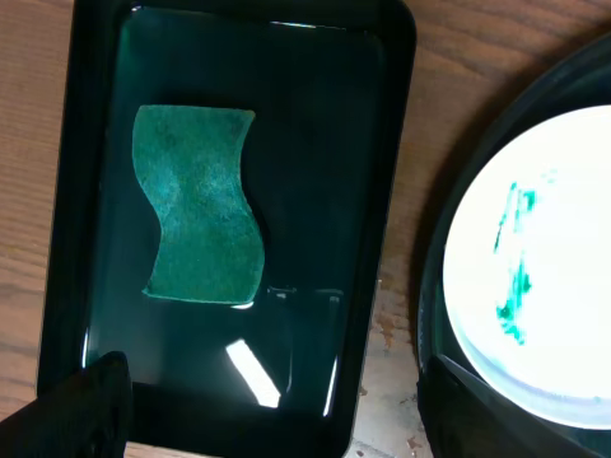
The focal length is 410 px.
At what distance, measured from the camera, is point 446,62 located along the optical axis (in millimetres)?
267

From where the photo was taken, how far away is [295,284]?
270 millimetres

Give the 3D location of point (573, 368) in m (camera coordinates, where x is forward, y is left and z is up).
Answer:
(0.268, -0.167, -0.087)

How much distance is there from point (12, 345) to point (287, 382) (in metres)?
0.19

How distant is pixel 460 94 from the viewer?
0.27m

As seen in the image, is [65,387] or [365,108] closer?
[65,387]

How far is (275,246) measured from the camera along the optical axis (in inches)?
10.58

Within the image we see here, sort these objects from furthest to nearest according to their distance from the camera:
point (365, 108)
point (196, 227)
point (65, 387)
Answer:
point (365, 108), point (196, 227), point (65, 387)

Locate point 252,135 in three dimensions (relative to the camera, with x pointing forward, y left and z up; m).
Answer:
(0.265, 0.034, 0.060)

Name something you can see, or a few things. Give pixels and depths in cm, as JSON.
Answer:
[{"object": "green cloth", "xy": [199, 202], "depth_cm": 24.0}]

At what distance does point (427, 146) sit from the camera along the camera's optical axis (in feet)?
0.89

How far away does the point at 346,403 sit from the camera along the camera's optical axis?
0.26 meters

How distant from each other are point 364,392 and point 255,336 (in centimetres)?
8.2

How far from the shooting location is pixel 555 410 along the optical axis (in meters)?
0.26

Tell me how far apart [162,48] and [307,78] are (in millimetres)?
96

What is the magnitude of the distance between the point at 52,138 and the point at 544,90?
31.5 centimetres

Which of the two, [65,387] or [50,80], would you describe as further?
[50,80]

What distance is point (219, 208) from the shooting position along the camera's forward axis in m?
0.24
